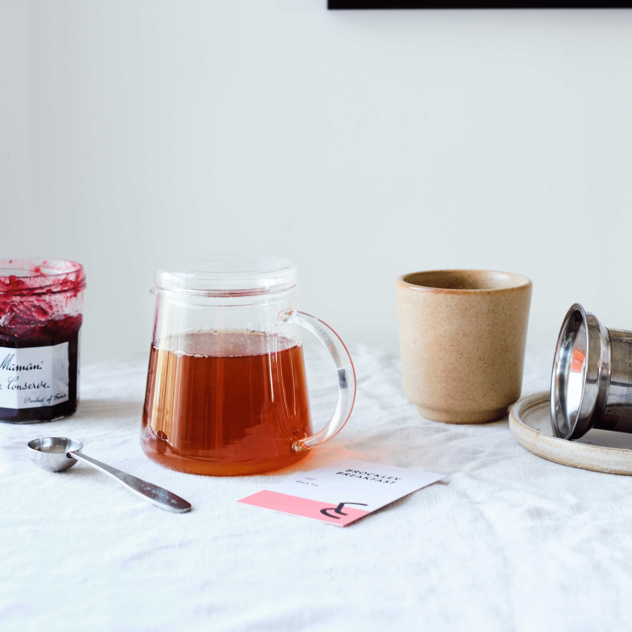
The true length of the spoon bowl, not its pixel size, is 1.1 in.
The breadth of the beige stoneware mug is about 3.1 in.
For the glass teapot, the width is 4.7 in.
The direct distance between the spoon bowl at [54, 452] and the stainless steel measuring spoon at [72, 453] works out to 0.4 in.
The glass teapot handle at [340, 370] lies at a distance from the glass teapot at [235, 369] of about 2.3 in.
